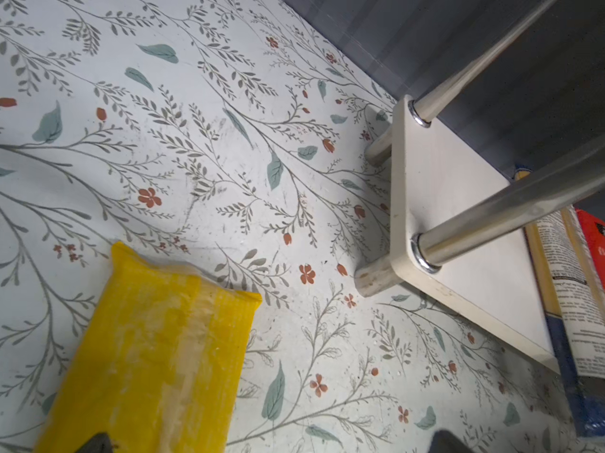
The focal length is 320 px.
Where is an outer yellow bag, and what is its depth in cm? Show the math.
Position in the image: (151, 382)
Edge pixels: (65, 379), (225, 440)
Span in pixels = √((225 − 65)² + (440 − 379)²) = 171 px
Physical span ≈ 7.9 cm
Depth = focal length × physical span / span in pixels = 320 × 7.9 / 171 = 14.8 cm
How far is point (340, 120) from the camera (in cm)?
36.6
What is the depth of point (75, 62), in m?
0.22
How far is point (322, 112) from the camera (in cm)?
35.2
